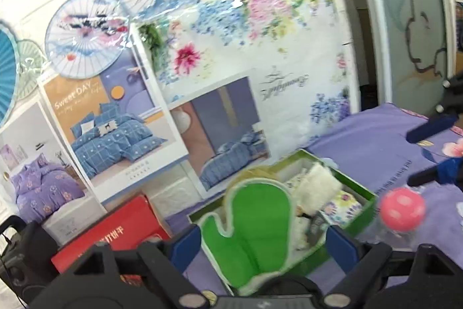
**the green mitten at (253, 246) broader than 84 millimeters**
Yes.

